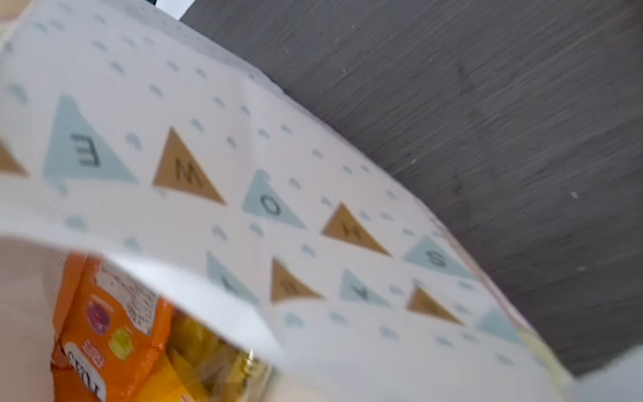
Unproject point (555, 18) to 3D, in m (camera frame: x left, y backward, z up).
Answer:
(-0.077, -0.218, 0.057)

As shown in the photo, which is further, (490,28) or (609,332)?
(490,28)

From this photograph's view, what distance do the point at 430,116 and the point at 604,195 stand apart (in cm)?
7.2

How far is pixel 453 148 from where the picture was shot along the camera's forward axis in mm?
225

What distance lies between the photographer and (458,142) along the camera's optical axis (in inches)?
8.86

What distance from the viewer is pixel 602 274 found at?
0.182 metres

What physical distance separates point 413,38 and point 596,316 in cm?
13.4

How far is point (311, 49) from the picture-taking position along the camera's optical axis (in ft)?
0.969

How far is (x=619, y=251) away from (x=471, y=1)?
0.371 feet

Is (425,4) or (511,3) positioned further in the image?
(425,4)

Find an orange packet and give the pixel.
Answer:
(107,343)

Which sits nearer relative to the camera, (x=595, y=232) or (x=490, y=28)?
(x=595, y=232)

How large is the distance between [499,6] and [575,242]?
95mm

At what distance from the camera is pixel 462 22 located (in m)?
0.241

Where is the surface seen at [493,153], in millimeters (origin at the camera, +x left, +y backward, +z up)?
(-60, -215, 14)

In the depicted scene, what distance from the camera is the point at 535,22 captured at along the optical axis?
0.222 m

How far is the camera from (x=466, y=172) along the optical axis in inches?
8.63

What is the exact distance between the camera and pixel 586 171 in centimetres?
19.5
